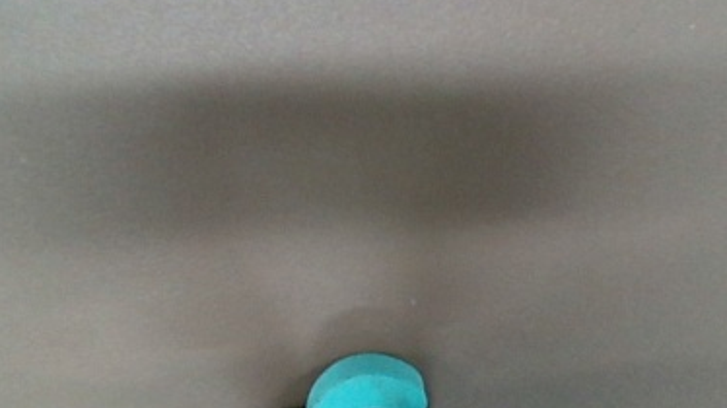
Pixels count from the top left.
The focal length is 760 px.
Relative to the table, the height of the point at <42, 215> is 0 in.
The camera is 5 in above the table.
